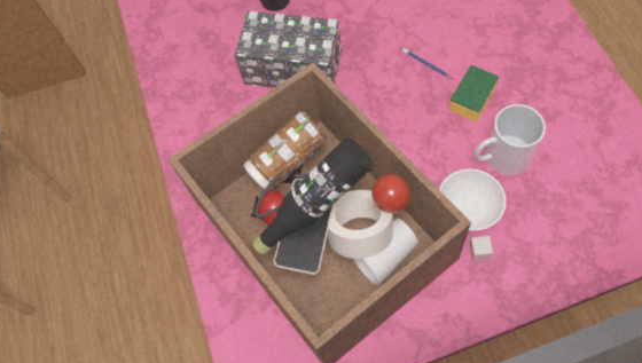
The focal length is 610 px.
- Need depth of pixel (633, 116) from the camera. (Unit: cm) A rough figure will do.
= 117
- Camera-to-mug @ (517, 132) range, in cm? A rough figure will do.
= 115
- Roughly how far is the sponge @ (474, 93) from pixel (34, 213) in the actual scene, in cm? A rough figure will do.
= 156
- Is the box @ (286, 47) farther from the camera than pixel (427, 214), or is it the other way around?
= box @ (286, 47)
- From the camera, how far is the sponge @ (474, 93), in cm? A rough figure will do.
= 118
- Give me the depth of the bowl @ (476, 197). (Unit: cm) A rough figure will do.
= 112
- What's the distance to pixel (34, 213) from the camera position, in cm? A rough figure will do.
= 209
